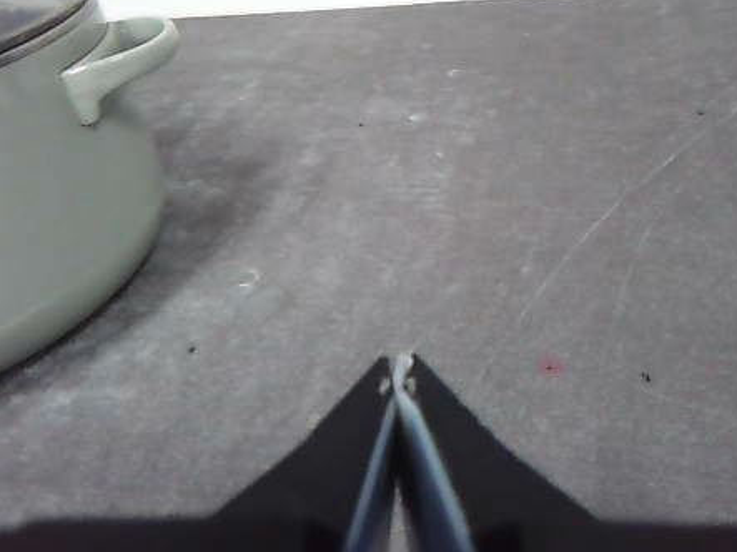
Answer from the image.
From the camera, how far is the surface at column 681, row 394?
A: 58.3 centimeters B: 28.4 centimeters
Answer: B: 28.4 centimeters
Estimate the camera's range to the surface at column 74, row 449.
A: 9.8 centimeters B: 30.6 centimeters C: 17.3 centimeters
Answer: B: 30.6 centimeters
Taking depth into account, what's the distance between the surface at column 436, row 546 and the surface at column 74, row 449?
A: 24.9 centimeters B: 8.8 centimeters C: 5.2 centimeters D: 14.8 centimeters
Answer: A: 24.9 centimeters
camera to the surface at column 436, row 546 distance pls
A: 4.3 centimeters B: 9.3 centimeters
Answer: B: 9.3 centimeters
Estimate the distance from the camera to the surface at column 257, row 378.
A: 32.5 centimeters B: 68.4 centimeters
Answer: A: 32.5 centimeters
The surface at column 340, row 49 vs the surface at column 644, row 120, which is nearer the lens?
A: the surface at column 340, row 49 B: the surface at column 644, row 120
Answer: B: the surface at column 644, row 120
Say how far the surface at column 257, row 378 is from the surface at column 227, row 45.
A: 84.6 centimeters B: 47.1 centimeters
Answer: B: 47.1 centimeters
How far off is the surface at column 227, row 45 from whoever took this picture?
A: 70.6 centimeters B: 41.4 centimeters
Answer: A: 70.6 centimeters
